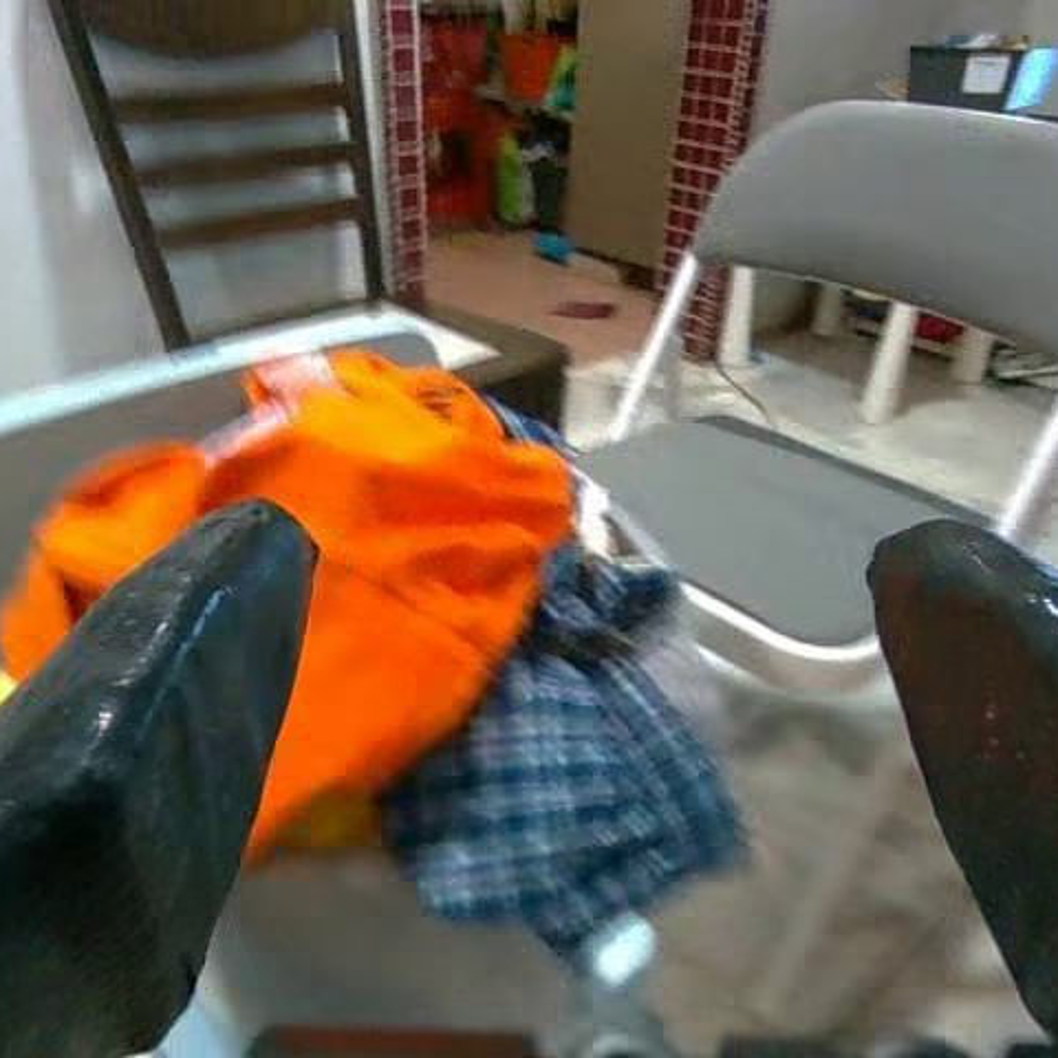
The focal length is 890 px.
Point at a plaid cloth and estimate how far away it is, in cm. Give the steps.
Location: (574, 803)
Endpoints: (487, 697), (725, 863)
Apparent size = sqrt((725 - 487)^2 + (863 - 697)^2) = 290 px
Real size: about 11.0 cm
Depth = focal length * real size / apparent size = 890 * 11.0 / 290 = 33.8 cm
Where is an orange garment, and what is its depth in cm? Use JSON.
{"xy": [437, 516], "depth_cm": 34.6}
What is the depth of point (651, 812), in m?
0.324
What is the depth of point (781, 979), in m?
0.859
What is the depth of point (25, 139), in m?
1.100
